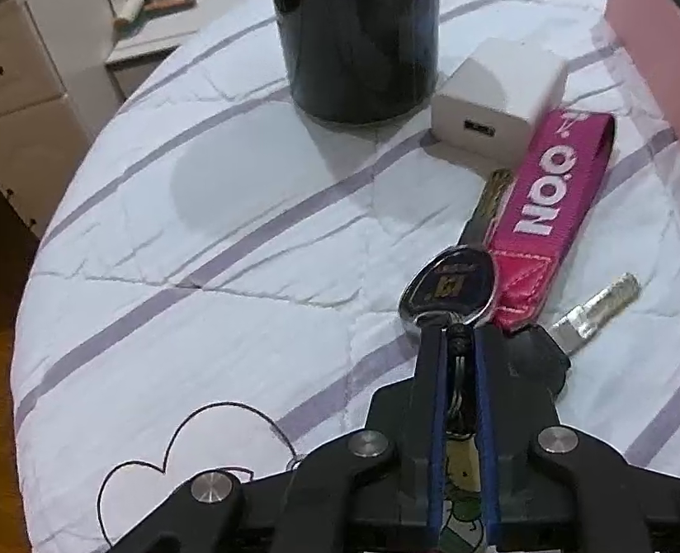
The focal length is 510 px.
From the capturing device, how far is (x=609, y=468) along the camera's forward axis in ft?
0.21

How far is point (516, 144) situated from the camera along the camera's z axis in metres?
0.17

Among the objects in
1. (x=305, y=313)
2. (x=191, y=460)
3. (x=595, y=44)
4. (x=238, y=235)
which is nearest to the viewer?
(x=191, y=460)

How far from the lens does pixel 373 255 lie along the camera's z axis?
16.3 cm

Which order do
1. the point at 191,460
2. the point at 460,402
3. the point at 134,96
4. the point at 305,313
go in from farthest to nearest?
the point at 134,96
the point at 305,313
the point at 191,460
the point at 460,402

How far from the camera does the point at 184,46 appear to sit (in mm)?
262

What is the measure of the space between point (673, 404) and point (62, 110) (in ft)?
3.01

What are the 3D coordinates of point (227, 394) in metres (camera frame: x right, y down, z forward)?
(-0.034, 0.034, 0.143)

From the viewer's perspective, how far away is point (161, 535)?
0.06 m

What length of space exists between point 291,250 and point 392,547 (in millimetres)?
114

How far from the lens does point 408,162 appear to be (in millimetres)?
184

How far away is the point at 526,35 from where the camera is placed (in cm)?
22.4

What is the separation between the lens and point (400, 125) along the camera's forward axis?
0.20 metres

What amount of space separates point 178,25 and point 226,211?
2.810 feet

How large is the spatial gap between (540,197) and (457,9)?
0.501ft

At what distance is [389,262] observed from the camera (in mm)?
160

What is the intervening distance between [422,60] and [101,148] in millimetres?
155

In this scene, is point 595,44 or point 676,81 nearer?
point 676,81

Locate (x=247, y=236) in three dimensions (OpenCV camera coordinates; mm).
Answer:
(-32, -13, 175)

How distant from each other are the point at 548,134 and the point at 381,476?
136mm

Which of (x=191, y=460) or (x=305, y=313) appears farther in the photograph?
(x=305, y=313)

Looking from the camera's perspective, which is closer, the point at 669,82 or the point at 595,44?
the point at 669,82

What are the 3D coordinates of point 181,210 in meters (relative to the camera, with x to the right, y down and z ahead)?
(-0.061, -0.023, 0.187)
